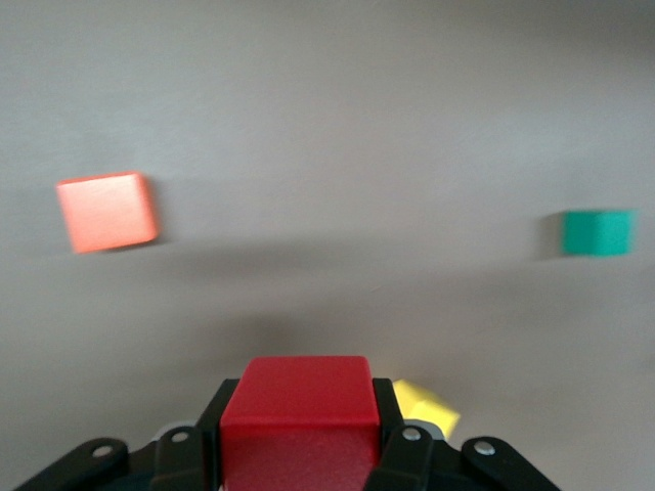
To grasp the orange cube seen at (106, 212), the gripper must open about 7.1 centimetres.
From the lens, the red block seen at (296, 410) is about 11.7 centimetres away.
